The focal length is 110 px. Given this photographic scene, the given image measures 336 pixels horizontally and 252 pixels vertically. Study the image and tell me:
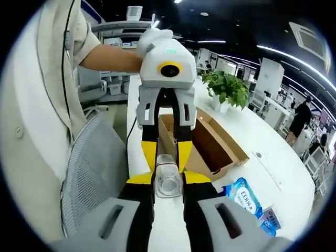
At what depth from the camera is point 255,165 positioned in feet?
1.187

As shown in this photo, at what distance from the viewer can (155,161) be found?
14.4 cm

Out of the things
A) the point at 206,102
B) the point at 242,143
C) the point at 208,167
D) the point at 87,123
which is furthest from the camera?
the point at 206,102

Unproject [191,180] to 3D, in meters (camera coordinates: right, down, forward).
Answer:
(0.020, 0.049, 0.085)

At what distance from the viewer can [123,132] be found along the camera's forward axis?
1616 mm

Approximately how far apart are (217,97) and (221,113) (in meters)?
0.128

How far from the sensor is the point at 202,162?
0.377m

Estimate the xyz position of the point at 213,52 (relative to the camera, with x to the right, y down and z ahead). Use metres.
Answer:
(2.618, -4.233, 5.130)

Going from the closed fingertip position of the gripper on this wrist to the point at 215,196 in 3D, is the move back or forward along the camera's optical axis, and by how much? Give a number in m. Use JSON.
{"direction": "back", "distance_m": 0.069}

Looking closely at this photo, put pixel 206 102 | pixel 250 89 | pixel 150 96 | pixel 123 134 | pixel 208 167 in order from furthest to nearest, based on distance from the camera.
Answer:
pixel 250 89, pixel 123 134, pixel 206 102, pixel 208 167, pixel 150 96

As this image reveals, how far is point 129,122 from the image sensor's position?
52.5 centimetres

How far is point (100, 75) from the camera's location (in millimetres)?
1651

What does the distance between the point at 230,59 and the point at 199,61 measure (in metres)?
1.865

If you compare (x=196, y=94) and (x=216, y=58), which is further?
(x=216, y=58)

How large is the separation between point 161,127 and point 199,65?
6715mm

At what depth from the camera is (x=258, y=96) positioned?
2347 mm

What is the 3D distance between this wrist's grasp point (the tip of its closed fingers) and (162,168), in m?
0.019

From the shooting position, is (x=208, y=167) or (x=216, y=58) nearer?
(x=208, y=167)

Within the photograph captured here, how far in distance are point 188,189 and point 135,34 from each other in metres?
3.839

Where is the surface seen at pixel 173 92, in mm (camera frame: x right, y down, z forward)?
(8, -48, 167)

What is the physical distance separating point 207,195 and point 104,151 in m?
0.298

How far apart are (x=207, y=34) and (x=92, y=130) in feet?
19.656

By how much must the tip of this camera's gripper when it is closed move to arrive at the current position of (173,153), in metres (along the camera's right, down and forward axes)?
(0.004, 0.032, 0.191)

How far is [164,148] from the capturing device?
398 millimetres

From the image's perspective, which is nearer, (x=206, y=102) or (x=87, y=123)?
(x=87, y=123)

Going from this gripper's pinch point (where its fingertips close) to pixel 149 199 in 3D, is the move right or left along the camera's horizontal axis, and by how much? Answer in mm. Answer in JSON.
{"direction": "left", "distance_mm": 24}

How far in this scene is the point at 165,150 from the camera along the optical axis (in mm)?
394
